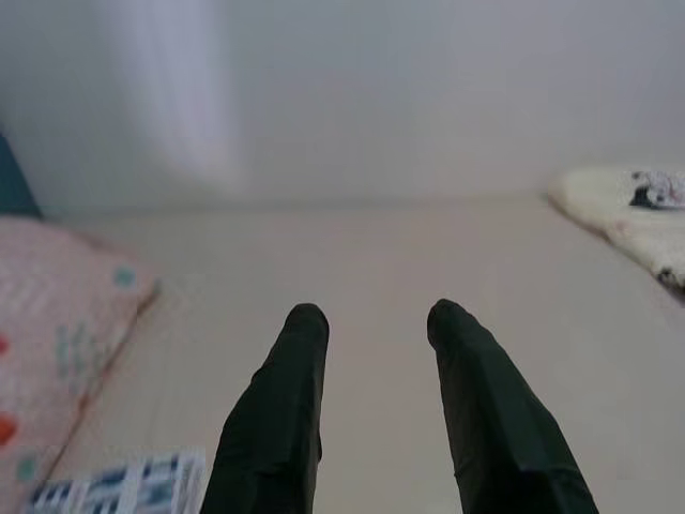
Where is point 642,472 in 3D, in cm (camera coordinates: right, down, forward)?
(34.5, 25.0, 50.4)

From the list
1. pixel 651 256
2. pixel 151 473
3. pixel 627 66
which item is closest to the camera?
pixel 151 473

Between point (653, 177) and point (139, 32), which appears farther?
point (653, 177)

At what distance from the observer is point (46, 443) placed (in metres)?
0.503

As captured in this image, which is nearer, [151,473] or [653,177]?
[151,473]

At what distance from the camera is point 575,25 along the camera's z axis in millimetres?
923

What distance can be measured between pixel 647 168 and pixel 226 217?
104.2cm

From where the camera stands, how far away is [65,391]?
0.549 metres

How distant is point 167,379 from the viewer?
2.066ft

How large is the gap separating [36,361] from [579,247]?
0.958m

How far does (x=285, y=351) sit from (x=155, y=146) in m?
1.011

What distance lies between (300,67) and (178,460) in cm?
76.3

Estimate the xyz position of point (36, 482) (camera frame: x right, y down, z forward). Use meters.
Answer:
(-0.340, 0.249, 0.483)

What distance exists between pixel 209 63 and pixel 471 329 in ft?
3.140

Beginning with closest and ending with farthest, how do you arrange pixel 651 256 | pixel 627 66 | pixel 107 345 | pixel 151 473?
pixel 151 473, pixel 107 345, pixel 651 256, pixel 627 66

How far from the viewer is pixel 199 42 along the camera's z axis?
0.877m

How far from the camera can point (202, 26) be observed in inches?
34.02

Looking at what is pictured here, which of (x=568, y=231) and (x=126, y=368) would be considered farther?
(x=568, y=231)

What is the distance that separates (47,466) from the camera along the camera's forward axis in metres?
0.501

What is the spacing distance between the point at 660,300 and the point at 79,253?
99.9 cm

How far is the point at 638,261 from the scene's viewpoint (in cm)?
85.4

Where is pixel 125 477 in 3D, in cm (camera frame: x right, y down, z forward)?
(-25.2, 25.3, 50.0)

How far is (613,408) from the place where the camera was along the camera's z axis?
0.577 metres
